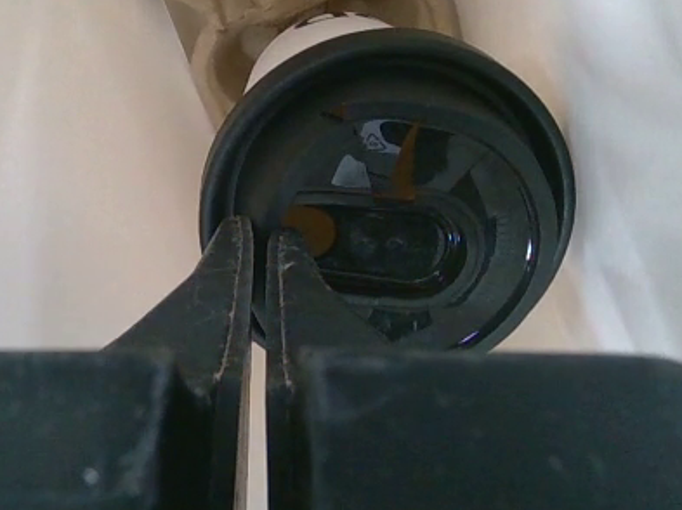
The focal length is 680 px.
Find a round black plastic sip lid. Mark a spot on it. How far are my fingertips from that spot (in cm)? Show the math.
Where the fingertips would meet: pixel (260, 239), depth: about 14.9 cm
Round black plastic sip lid: pixel (415, 162), depth: about 14.4 cm
Forward = object depth - fingertip depth = 14.4 - 14.9 = -0.5 cm
Right of the fingertips: about 3.3 cm
Down from the fingertips: about -1.7 cm
Distance = sqrt(forward^2 + right^2 + down^2) = sqrt((-0.5)^2 + 3.3^2 + (-1.7)^2) = 3.7 cm
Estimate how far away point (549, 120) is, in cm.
15.0
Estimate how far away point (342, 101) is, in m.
0.141
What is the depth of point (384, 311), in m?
0.154
